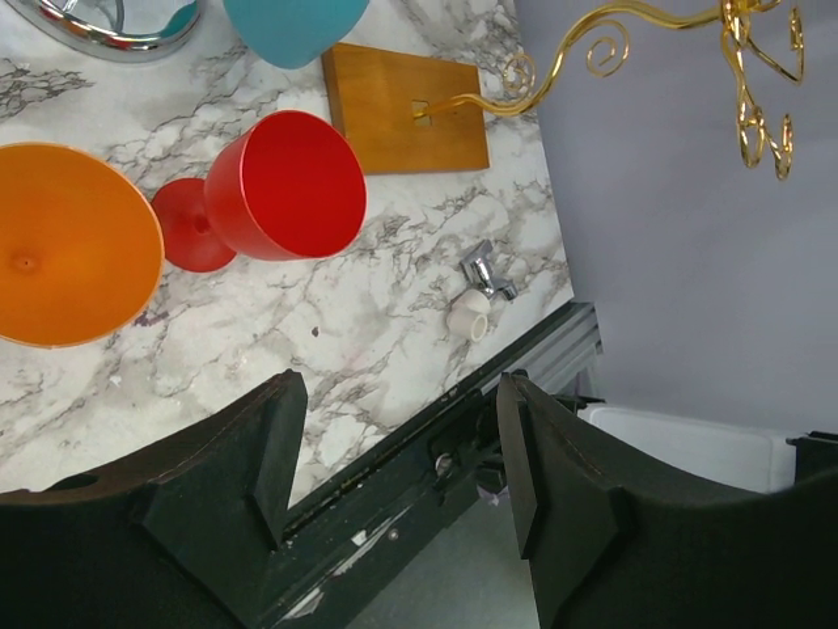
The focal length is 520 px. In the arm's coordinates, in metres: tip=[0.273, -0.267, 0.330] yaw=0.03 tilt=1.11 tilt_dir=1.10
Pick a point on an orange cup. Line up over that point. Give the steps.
Orange cup: at (83, 256)
Spot straight below the gripper: (115, 356)
Gap right in the picture ≈ -0.039 m
Gap up in the picture ≈ 0.059 m
Picture right, in the arm's axes = (cos(yaw), sin(yaw)) = (cos(0.03), sin(0.03)) = (1.000, 0.030)
Picture up, in the arm's axes = (-sin(yaw), cos(yaw)) = (-0.030, 1.000)
Move = gap right · picture right + gap up · picture up = -0.039 · (1.000, 0.030) + 0.059 · (-0.030, 1.000) = (-0.041, 0.058) m
New position = tip + move = (0.273, -0.267) + (-0.041, 0.058) = (0.232, -0.209) m
Length of the move = √((-0.041)² + 0.058²) = 0.071 m
Lined up before moving (within 0.02 m)? 0.071 ≥ 0.02, so no
